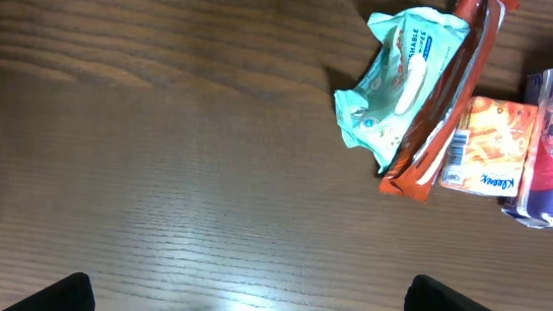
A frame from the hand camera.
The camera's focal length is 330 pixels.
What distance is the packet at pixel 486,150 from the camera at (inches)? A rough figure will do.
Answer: 10in
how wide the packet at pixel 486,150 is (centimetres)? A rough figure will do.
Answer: 6cm
